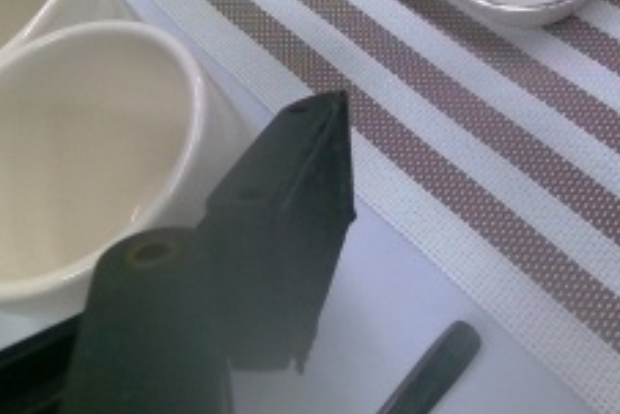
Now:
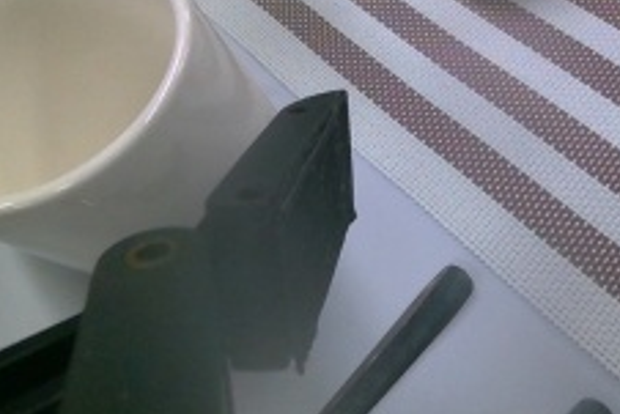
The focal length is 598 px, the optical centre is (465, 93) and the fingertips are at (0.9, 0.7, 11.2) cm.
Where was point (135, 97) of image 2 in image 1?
[153, 175]
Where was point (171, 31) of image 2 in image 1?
[186, 103]
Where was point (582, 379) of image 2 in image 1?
out of view
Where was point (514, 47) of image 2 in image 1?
[518, 95]
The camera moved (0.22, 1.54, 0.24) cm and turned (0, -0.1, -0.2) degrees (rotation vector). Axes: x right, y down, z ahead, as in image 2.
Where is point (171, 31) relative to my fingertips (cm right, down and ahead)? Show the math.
Same point in image 1: (186, 103)
Lens distortion: small
With the camera's turn undone = (186, 103) rotated by (0, 0.1, 0.2) degrees = (187, 102)
Parallax in y = 102 - 31 = 71 px
Pixels from centre = 102 - 93 = 9 px
Depth = (focal length * move down - pixels from centre * move ahead) / parallax = (598 * 1.54 - 9 * 0.24) / 71 = (920.92 - 2.16) / 71 = 918.76 / 71 = 12.9 cm
Right of the camera = (x - centre x) * depth / focal length = (171 - 465) * 12.9 / 598 = -6.3 cm
Down from the camera = (y - centre y) * depth / focal length = (31 - 93) * 12.9 / 598 = -1.3 cm
From the fingertips = (right, down, depth) - fingertips = (-6.3, -1.3, 12.9) - (0.9, 0.7, 11.2) = (-7.2, -2.0, 1.7) cm
Between the fingers? no
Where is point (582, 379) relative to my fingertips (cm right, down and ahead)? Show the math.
Same point in image 1: out of view, so can't triangulate
Depth: about 13.9 cm
Right of the camera = (x - centre x) * depth / focal length = (582 - 465) * 13.9 / 598 = 2.7 cm
Down from the camera = (y - centre y) * depth / focal length = (379 - 93) * 13.9 / 598 = 6.6 cm
From the fingertips = (right, down, depth) - fingertips = (2.7, 6.6, 13.9) - (0.9, 0.7, 11.2) = (1.8, 5.9, 2.7) cm
Between the fingers? no
